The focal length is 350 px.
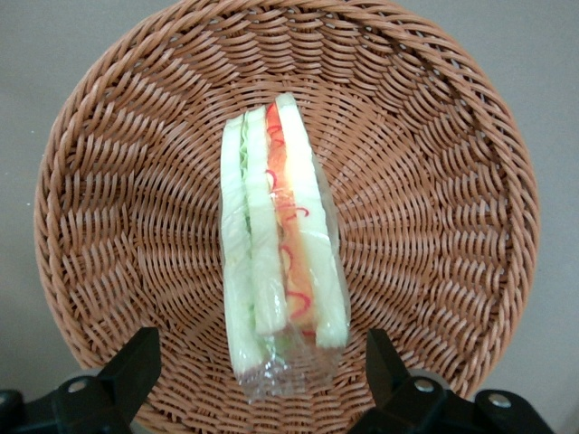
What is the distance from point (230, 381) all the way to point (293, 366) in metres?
0.14

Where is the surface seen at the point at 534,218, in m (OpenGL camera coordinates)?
(0.135, 0.002, -0.194)

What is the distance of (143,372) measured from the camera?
0.435 ft

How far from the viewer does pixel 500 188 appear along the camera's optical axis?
19.7 cm

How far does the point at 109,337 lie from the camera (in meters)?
0.23

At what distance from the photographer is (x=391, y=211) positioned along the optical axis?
9.43 inches

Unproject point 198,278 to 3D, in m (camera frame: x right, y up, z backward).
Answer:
(-0.067, -0.041, -0.253)

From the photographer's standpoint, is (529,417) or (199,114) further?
(199,114)

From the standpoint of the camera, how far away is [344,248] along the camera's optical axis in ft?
0.80

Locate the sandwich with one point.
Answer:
[281, 235]

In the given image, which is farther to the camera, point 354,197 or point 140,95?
point 354,197

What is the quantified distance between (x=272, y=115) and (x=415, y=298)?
0.16 meters

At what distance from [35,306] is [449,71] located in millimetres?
330

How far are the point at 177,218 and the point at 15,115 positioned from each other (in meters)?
0.14

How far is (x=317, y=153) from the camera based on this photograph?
0.765ft

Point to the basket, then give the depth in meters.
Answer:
(434, 181), 0.237 meters

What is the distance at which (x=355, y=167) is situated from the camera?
0.23 metres

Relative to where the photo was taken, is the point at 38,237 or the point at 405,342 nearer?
the point at 38,237

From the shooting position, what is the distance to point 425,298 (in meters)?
0.25
